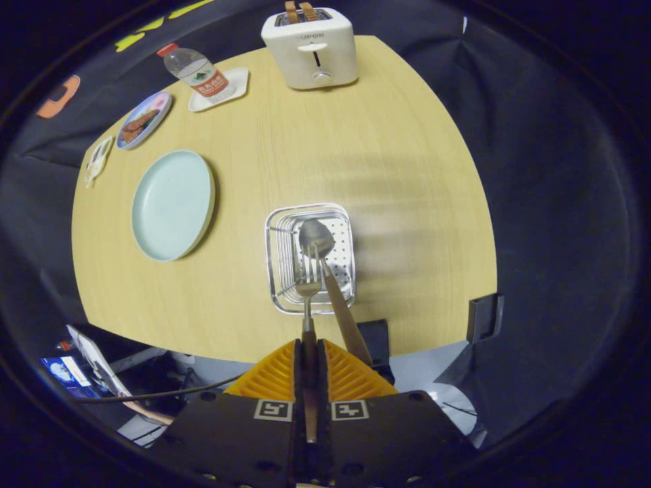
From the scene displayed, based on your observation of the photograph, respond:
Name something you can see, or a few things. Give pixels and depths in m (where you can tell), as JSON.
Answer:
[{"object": "wire cutlery holder", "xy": [275, 252]}, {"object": "pale plate", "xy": [172, 204], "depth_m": 0.311}]

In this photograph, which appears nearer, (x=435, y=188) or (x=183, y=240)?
(x=435, y=188)

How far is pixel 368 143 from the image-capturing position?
0.28m

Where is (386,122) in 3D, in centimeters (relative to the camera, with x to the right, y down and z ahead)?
(9.7, -21.6, 27.9)

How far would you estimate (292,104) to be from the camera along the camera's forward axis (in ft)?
0.96

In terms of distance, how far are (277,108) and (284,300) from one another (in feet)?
1.18

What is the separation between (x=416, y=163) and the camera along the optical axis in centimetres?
27.6

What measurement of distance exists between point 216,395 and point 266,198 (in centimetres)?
28.4

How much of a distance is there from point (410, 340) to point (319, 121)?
402 mm

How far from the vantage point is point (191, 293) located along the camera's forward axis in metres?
0.31

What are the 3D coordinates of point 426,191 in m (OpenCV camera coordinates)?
(0.143, -0.085, 0.275)

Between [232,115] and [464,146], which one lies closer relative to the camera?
[464,146]

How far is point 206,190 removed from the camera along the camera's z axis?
0.30 meters

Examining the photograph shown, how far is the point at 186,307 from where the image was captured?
12.18 inches

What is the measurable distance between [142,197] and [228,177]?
206 mm

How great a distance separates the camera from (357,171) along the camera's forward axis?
0.28m

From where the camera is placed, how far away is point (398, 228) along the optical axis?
0.28m
